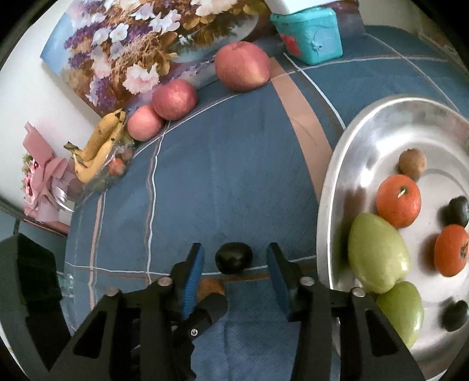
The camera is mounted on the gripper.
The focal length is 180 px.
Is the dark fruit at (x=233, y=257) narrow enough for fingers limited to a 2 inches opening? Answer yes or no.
yes
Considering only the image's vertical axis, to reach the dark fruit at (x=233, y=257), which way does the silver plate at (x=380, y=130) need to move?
down
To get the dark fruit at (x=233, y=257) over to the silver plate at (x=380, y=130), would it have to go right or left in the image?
right
